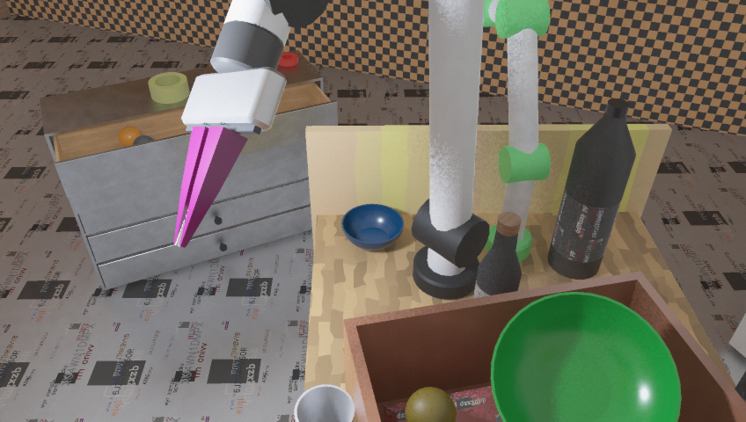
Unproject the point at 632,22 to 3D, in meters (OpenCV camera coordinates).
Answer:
(1.172, -0.851, 2.795)

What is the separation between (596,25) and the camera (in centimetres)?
285.4

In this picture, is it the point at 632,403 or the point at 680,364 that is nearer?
the point at 632,403

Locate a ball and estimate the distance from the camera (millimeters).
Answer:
(430, 406), 666 millimeters

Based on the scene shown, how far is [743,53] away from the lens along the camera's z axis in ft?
8.917

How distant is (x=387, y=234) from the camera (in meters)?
1.129

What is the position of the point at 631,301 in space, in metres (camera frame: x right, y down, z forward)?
(0.345, 0.120, 0.829)

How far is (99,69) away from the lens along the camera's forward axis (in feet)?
11.223

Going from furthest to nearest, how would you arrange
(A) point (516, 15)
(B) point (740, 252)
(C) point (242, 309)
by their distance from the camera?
(B) point (740, 252), (C) point (242, 309), (A) point (516, 15)

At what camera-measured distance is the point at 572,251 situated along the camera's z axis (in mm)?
1017

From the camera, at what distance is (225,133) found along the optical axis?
599 millimetres

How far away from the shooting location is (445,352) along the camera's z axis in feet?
2.677

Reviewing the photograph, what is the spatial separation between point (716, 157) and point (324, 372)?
2528 mm

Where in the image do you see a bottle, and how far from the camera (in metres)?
(593, 194), 0.939 metres

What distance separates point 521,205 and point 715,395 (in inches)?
16.27

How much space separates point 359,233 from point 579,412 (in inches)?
20.98

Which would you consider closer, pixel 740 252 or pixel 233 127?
pixel 233 127

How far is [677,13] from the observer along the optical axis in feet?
8.899

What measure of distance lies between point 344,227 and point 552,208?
15.80 inches
